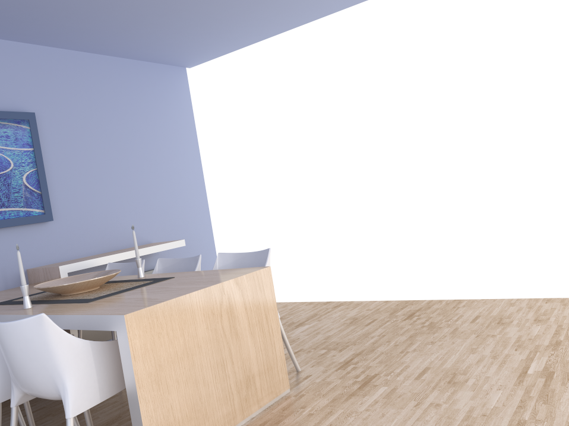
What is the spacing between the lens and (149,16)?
13.9 feet

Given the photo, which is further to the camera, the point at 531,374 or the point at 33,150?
the point at 33,150

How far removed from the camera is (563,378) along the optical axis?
2562 millimetres

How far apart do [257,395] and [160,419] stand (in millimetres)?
649

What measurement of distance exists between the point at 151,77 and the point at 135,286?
3.17m

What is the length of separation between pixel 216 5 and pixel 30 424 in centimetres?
325

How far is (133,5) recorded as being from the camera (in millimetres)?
3975

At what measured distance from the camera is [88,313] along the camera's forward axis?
2.31 meters

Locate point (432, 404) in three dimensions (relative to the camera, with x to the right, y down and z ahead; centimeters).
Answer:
(71, 91, 250)

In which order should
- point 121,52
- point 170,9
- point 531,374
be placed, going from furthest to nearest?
point 121,52
point 170,9
point 531,374

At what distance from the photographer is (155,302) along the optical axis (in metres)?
2.33

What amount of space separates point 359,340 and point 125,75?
343 cm

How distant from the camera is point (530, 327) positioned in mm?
3426

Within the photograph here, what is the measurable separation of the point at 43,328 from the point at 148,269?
316 centimetres

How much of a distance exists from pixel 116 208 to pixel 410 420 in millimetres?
3492

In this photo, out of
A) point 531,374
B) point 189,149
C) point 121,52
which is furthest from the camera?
point 189,149

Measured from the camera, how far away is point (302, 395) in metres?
2.88

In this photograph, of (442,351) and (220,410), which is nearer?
(220,410)

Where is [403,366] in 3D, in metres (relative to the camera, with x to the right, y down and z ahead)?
(0.70, 0.90, 3.08)

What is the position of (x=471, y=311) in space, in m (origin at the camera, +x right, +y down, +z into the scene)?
(1.43, 0.75, 4.01)

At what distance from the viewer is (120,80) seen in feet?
16.9

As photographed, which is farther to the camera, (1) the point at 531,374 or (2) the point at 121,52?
(2) the point at 121,52

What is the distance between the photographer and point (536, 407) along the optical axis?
7.60 feet
